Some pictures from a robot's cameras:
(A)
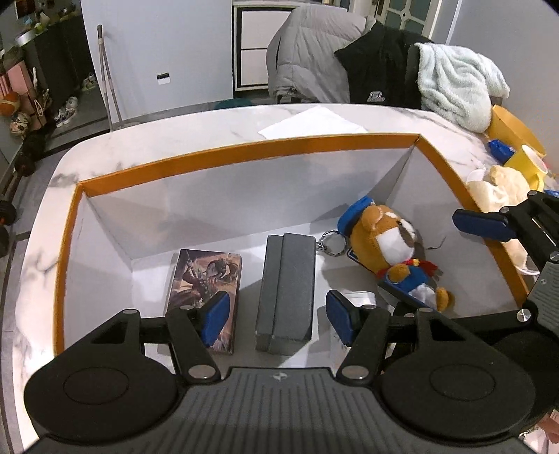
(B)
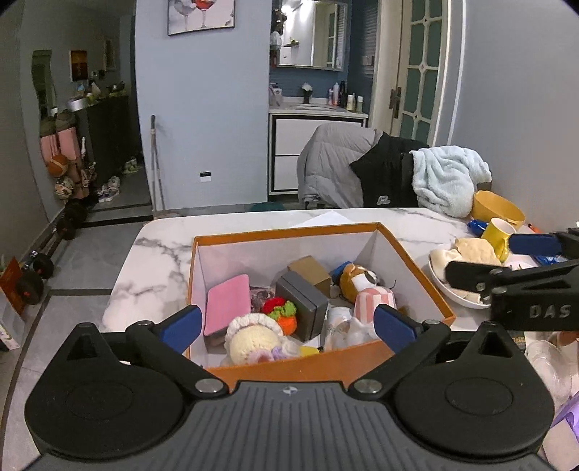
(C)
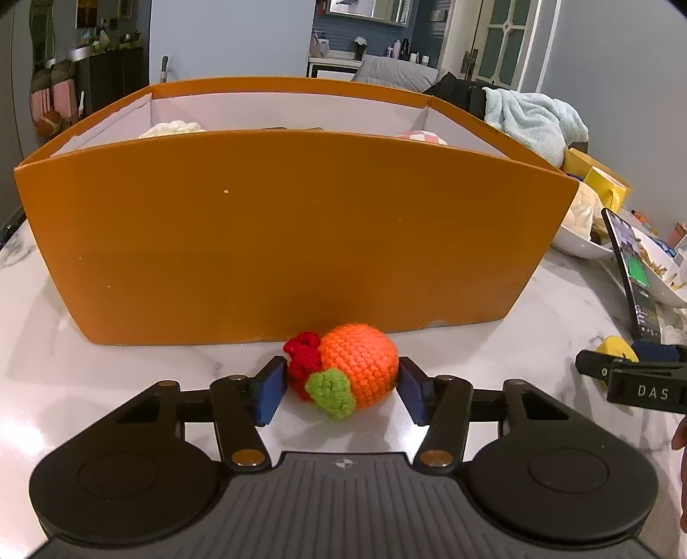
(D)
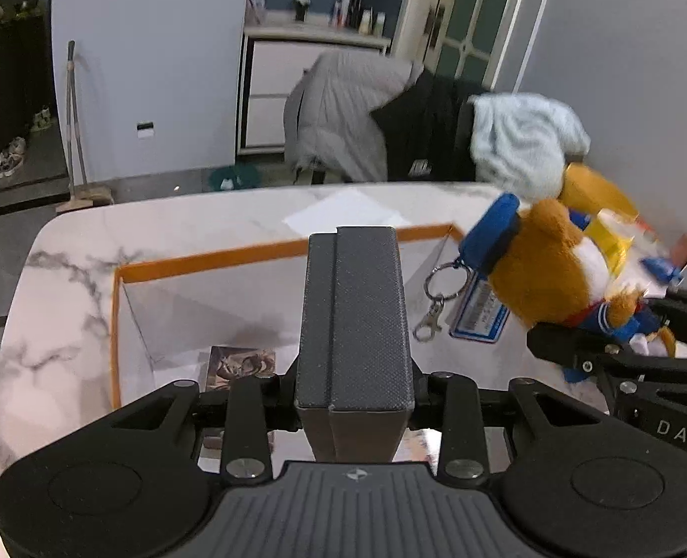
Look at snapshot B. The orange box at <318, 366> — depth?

23.7 cm.

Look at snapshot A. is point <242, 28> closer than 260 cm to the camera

Yep.

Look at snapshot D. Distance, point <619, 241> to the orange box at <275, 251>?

52.4 cm.

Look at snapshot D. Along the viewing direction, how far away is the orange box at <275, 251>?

28.1 cm.

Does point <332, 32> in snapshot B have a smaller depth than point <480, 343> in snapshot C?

Nope.

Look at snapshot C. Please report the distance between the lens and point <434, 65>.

161.3 cm.

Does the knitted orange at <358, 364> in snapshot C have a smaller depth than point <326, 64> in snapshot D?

Yep.

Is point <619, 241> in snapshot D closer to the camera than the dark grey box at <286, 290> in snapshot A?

Nope.

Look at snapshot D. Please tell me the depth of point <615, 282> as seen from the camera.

45.4 cm.

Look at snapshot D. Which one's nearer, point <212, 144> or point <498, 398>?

Point <498, 398>.

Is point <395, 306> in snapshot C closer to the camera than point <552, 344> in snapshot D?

Nope.

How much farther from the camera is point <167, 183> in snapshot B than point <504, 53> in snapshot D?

78.0 cm.

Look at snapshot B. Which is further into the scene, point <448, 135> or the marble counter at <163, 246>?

Point <448, 135>.

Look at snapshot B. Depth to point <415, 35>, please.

129.1 cm.

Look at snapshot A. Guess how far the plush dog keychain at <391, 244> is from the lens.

20.2 cm.

